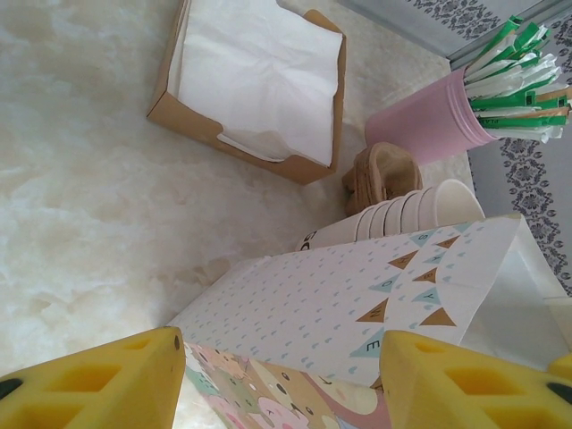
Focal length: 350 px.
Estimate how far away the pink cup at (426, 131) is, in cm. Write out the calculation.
Real size: about 9.9 cm
Edge pixels: (411, 95), (439, 159)
Apparent size = sqrt((439 - 411)^2 + (159 - 95)^2) = 70 px
Depth = focal length * real size / apparent size = 350 * 9.9 / 70 = 49.5 cm
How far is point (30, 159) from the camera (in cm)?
28.6
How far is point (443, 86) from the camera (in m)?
0.447
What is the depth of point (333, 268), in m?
0.228
